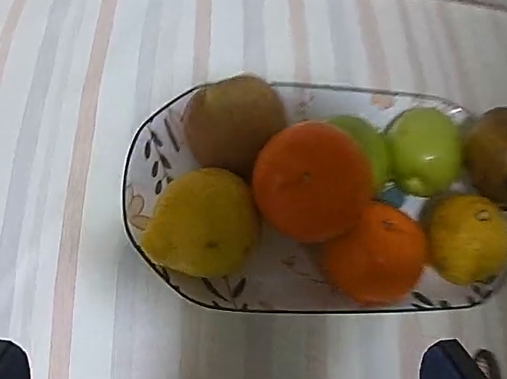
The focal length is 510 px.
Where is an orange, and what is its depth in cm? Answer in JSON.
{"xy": [311, 180], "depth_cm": 25.0}
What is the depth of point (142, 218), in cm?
30.8
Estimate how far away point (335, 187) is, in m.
0.251
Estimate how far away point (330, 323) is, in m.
0.310
